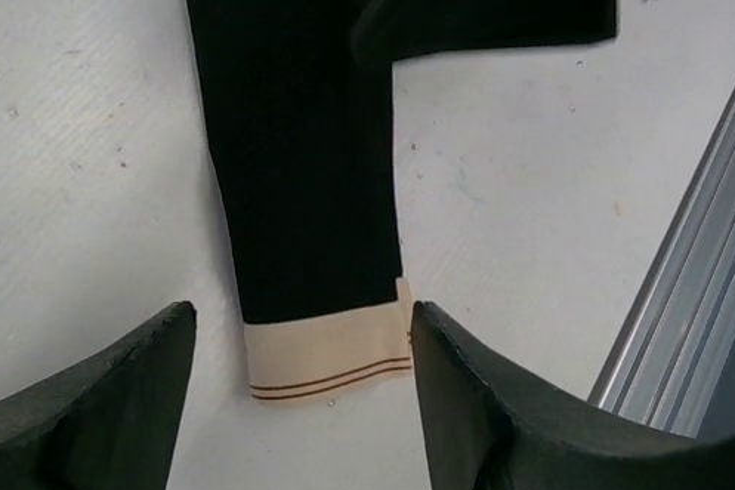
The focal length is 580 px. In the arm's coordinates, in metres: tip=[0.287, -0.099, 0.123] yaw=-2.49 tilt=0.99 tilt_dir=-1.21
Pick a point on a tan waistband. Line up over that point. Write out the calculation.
Tan waistband: pixel (318, 357)
Going straight down, the gripper lands at: (210, 294)
Error right in the image ~ 0.047 m
Error up in the image ~ -0.028 m
Image right, in the arm's axes = (cos(yaw), sin(yaw)) = (cos(-2.49), sin(-2.49)) = (-0.795, -0.606)
Image up, in the arm's axes = (-sin(yaw), cos(yaw)) = (0.606, -0.795)
Move = error right * image right + error up * image up = 0.047 * (-0.795, -0.606) + (-0.028) * (0.606, -0.795) = (-0.054, -0.006) m
New position = tip + move = (0.287, -0.099) + (-0.054, -0.006) = (0.233, -0.105) m
Length of the move = sqrt((-0.054)**2 + (-0.006)**2) = 0.054 m
Lined up to begin with (within 0.02 m)? 0.054 >= 0.02, so no
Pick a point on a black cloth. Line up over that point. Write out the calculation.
Black cloth: pixel (299, 123)
Going straight down, the gripper lands at: (210, 294)
Error right in the image ~ 0.036 m
Error up in the image ~ 0.076 m
Image right, in the arm's axes = (cos(yaw), sin(yaw)) = (cos(-2.49), sin(-2.49)) = (-0.795, -0.606)
Image up, in the arm's axes = (-sin(yaw), cos(yaw)) = (0.606, -0.795)
Move = error right * image right + error up * image up = 0.036 * (-0.795, -0.606) + 0.076 * (0.606, -0.795) = (0.017, -0.082) m
New position = tip + move = (0.287, -0.099) + (0.017, -0.082) = (0.304, -0.181) m
Length of the move = sqrt(0.017**2 + (-0.082)**2) = 0.084 m
Lined up to begin with (within 0.02 m)? 0.084 >= 0.02, so no
